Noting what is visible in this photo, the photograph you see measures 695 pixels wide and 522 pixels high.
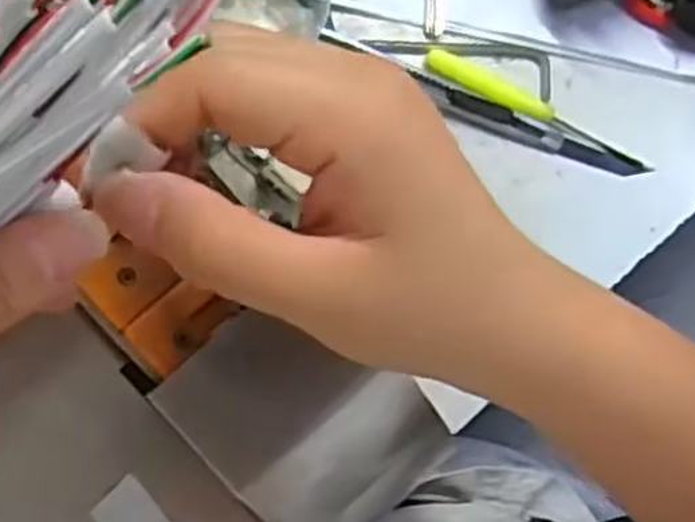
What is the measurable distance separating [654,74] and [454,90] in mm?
100

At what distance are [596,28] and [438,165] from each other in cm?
26.6

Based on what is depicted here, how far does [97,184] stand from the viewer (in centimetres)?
20.0

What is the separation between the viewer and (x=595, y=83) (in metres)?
0.429

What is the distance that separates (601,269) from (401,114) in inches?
10.12

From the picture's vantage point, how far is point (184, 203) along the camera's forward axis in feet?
0.657

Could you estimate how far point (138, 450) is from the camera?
1.351ft

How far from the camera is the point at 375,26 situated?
414mm

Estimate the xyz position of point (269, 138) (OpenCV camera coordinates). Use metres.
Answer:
(-0.017, -0.027, 0.196)

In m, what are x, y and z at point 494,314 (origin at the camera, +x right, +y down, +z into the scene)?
(0.036, 0.013, 0.216)

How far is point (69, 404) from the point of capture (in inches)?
15.67

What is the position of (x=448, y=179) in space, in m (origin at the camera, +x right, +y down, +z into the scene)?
(0.023, -0.018, 0.200)

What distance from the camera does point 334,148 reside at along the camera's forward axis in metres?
0.193

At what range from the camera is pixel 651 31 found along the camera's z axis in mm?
430

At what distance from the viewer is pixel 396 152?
19.4 centimetres

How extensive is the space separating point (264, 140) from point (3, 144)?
0.186 feet
